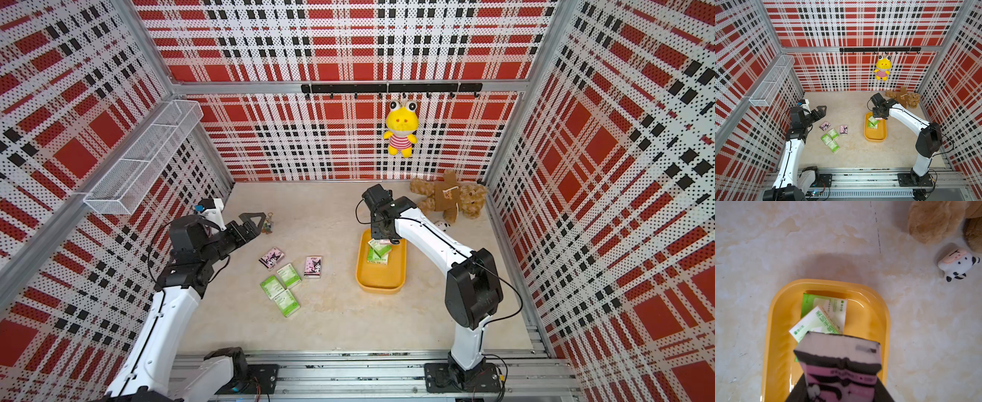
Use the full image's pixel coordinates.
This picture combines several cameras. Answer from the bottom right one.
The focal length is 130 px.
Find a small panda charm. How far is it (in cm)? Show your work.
Position in the image: (957, 265)
Edge pixels: (949, 252), (966, 272)
Size in pixels = √((966 − 949)² + (272 − 252)²) = 26 px
Physical size ≈ 4.4 cm
Distance from the camera = focal length × physical size / size in pixels = 130 × 4.4 / 26 = 22.0 cm
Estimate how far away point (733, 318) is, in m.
0.240
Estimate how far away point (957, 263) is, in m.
0.225
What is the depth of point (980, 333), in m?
0.251
